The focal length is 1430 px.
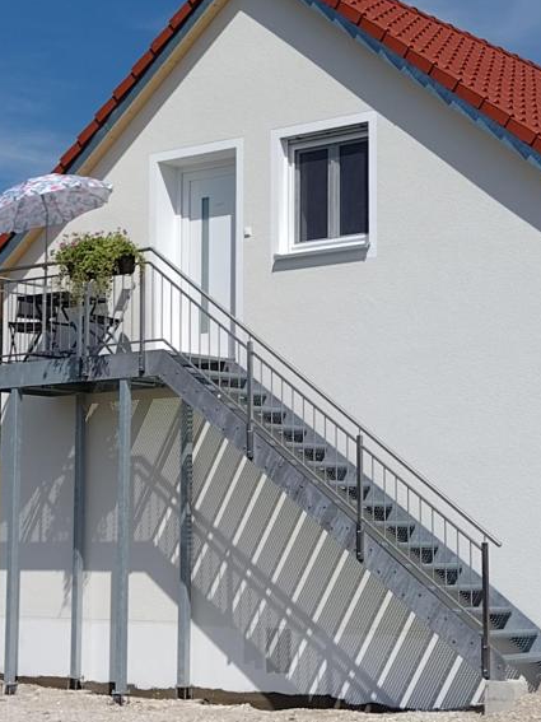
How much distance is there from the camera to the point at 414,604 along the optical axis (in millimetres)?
11672

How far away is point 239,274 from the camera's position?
1491 cm

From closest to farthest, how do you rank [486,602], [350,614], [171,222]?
1. [486,602]
2. [350,614]
3. [171,222]

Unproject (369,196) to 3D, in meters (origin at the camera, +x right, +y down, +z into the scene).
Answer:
(0.97, -1.60, 13.97)

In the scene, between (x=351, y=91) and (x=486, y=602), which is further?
(x=351, y=91)

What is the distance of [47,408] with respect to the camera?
16241mm

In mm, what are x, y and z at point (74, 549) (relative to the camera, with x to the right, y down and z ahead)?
(-2143, 2060, 15627)

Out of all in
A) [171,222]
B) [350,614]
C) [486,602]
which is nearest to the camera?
[486,602]

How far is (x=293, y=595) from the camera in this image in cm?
1388

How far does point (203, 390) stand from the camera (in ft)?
43.9

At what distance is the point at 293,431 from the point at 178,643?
8.60ft

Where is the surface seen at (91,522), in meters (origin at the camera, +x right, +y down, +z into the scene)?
(-1.97, 1.77, 15.67)

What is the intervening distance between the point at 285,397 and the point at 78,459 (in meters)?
2.75

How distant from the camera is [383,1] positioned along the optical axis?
15.7 m

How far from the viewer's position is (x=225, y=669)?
14338mm

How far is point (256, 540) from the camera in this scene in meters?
14.2

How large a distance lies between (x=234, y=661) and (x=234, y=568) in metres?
0.92

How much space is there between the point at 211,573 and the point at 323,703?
6.12 feet

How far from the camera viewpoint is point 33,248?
16.7m

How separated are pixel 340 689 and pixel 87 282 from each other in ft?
15.4

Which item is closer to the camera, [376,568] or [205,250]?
[376,568]

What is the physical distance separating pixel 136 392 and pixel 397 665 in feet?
14.0

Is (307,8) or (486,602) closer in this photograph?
(486,602)
